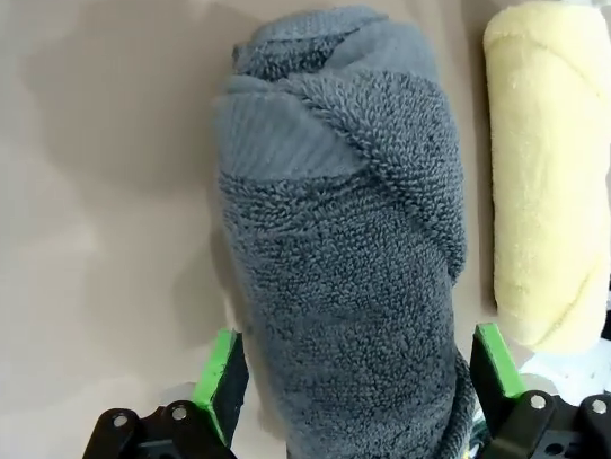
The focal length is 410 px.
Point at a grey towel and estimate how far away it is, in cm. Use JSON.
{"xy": [343, 252], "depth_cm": 10.2}
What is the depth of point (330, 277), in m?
0.105
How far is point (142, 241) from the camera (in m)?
0.132
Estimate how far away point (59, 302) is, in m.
0.115
